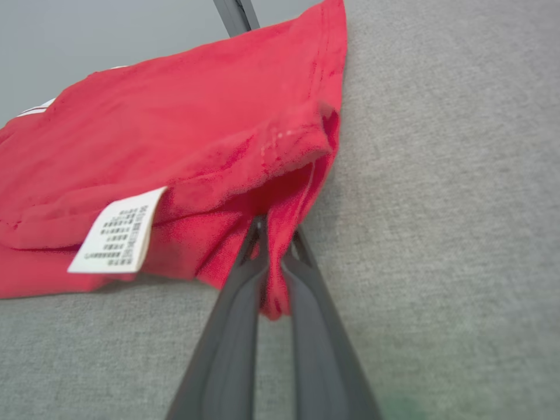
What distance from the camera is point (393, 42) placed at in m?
0.181

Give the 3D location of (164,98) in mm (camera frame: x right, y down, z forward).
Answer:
(-86, -83, 209)

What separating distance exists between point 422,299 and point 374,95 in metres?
0.110

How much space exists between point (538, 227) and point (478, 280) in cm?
3.0

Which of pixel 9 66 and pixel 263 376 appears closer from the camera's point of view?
pixel 263 376

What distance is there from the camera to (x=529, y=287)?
3.54 inches

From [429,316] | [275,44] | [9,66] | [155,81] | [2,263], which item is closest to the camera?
[429,316]

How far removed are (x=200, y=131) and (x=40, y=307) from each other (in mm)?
128

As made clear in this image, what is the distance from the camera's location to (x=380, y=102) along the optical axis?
0.151 metres

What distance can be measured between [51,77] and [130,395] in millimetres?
773

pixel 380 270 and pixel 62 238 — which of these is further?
pixel 62 238

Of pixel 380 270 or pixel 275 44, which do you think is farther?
pixel 275 44

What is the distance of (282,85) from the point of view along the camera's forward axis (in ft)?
0.580

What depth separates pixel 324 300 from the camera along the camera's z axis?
68mm

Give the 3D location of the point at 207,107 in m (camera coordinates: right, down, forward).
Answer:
(-0.047, -0.068, 0.187)

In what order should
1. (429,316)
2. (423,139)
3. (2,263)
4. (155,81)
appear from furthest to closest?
(155,81) > (2,263) > (423,139) > (429,316)

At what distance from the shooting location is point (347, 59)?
0.185 m

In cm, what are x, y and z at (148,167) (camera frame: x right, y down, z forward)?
(-7.7, -2.5, 16.6)

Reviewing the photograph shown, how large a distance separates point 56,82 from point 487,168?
0.827m

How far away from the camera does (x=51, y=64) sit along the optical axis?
589 millimetres

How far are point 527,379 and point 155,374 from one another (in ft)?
0.406

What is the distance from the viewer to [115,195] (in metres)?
0.139

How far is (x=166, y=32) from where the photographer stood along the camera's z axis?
0.546m
